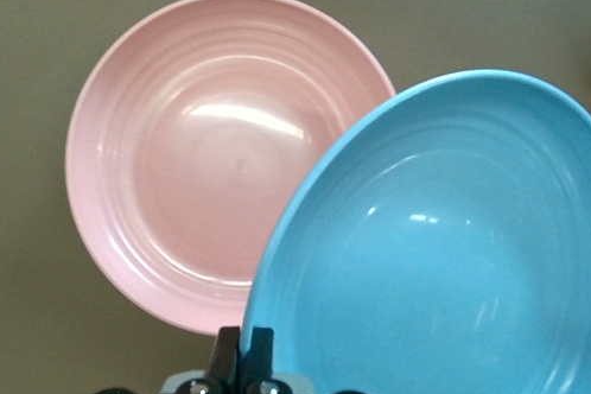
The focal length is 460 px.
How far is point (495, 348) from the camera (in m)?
0.183
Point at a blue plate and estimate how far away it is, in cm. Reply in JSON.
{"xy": [447, 275], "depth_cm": 17.5}
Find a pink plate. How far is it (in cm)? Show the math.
Position in the image: (210, 109)
Edges: (111, 280), (296, 1)
Apparent span = √((296 − 111)² + (280 − 1)²) = 335 px
Physical span ≈ 19.7 cm
Depth = focal length × physical span / apparent span = 460 × 19.7 / 335 = 27.1 cm
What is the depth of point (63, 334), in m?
0.306
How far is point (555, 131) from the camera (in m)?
0.173
